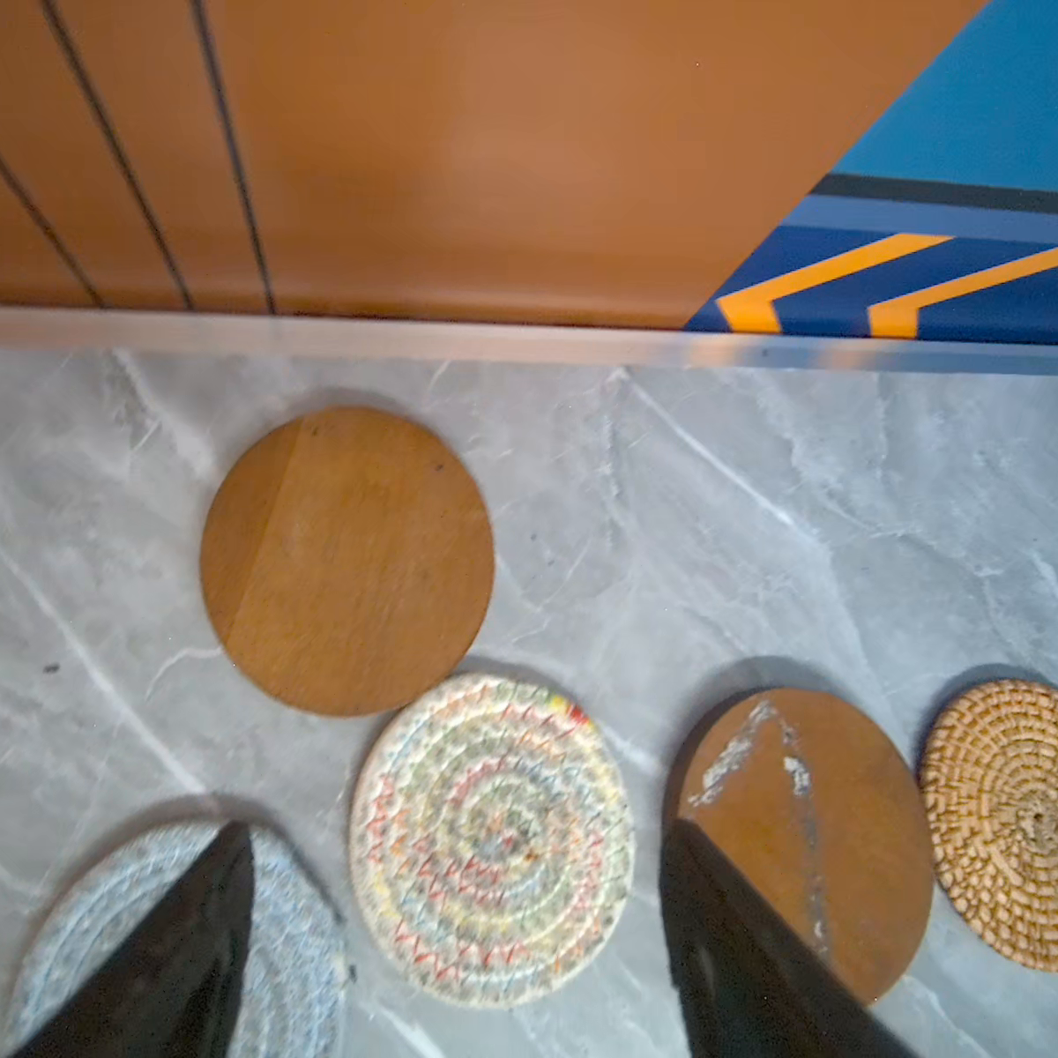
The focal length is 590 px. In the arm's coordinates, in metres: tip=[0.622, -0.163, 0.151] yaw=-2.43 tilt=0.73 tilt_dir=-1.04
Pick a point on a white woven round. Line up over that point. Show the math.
White woven round: at (488, 809)
Where the gripper would land: (396, 758)
Gap right in the image ≈ 0.035 m
Gap up in the image ≈ -0.018 m
Image right, in the arm's axes = (cos(yaw), sin(yaw)) = (cos(-2.43), sin(-2.43)) = (-0.757, -0.653)
Image up, in the arm's axes = (-sin(yaw), cos(yaw)) = (0.653, -0.757)
Move = gap right · image right + gap up · image up = 0.035 · (-0.757, -0.653) + (-0.018) · (0.653, -0.757) = (-0.038, -0.009) m
Goal = tip + move = (0.622, -0.163) + (-0.038, -0.009) = (0.584, -0.172) m
Length of the move = √((-0.038)² + (-0.009)²) = 0.039 m
Lined up to begin with (within 0.02 m)? 0.039 ≥ 0.02, so no
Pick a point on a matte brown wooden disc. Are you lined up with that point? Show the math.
Matte brown wooden disc: at (347, 531)
Where the gripper would land: (396, 758)
Gap right in the image ≈ -0.021 m
Gap up in the image ≈ 0.077 m
Image right, in the arm's axes = (cos(yaw), sin(yaw)) = (cos(-2.43), sin(-2.43)) = (-0.757, -0.653)
Image up, in the arm's axes = (-sin(yaw), cos(yaw)) = (0.653, -0.757)
Move = gap right · image right + gap up · image up = -0.021 · (-0.757, -0.653) + 0.077 · (0.653, -0.757) = (0.066, -0.045) m
Goal = tip + move = (0.622, -0.163) + (0.066, -0.045) = (0.688, -0.208) m
Length of the move = √(0.066² + (-0.045)²) = 0.080 m
Lined up (within 0.02 m)? 0.080 ≥ 0.02, so no
